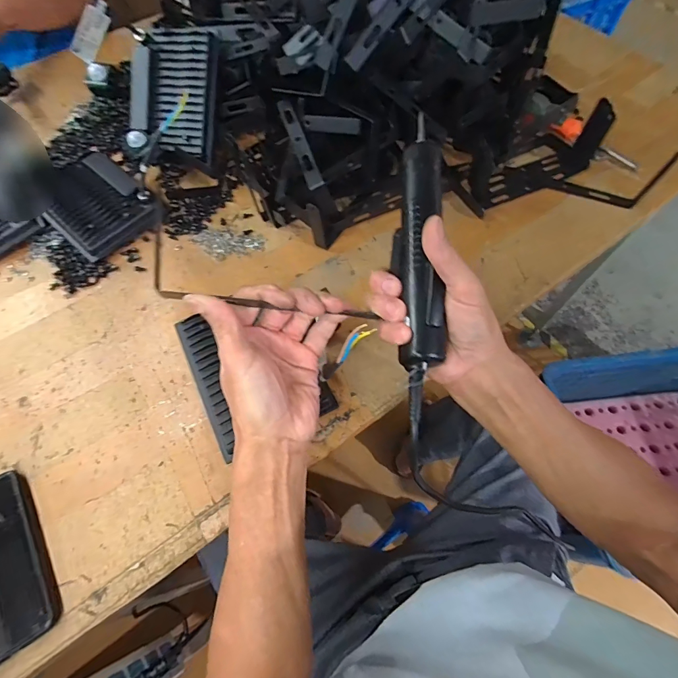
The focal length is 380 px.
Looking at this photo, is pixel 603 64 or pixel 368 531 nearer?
pixel 603 64

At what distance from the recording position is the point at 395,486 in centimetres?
108.9

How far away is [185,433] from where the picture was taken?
40.7 cm

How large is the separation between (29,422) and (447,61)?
66.5 cm

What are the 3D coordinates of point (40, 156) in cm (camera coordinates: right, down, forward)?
(-47.6, -29.1, 60.4)

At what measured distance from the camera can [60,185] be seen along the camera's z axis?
0.538 meters

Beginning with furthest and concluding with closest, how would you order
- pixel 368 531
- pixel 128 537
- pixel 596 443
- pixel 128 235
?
pixel 368 531 > pixel 128 235 > pixel 128 537 > pixel 596 443

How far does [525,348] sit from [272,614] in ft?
3.920

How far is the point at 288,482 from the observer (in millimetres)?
284

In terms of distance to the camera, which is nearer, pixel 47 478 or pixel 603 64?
pixel 47 478

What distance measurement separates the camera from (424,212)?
31.4 centimetres

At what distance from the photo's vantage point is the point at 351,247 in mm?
519

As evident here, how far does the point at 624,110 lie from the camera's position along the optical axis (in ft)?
2.088

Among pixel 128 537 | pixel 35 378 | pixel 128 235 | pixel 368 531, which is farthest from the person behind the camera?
pixel 368 531

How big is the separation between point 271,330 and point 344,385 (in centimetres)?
14.7

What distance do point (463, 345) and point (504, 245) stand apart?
0.273 metres

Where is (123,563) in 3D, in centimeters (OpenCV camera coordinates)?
(-20.2, 21.1, 35.6)

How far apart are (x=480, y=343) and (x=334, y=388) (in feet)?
0.610

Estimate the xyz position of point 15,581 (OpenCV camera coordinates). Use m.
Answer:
(-0.292, 0.219, 0.342)

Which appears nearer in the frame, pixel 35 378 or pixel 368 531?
pixel 35 378

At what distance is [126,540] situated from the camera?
0.365 metres

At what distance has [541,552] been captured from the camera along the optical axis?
446 mm

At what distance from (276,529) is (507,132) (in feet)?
1.898
